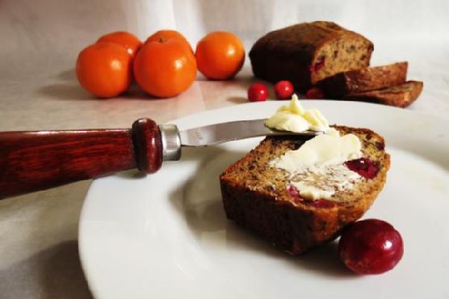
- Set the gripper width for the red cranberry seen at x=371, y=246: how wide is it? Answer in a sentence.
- The true width of the red cranberry seen at x=371, y=246 is 0.021 metres.
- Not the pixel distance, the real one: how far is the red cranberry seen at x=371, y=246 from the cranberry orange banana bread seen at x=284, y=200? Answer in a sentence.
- The actual distance between the red cranberry seen at x=371, y=246 and the cranberry orange banana bread seen at x=284, y=200 is close to 0.039 metres.
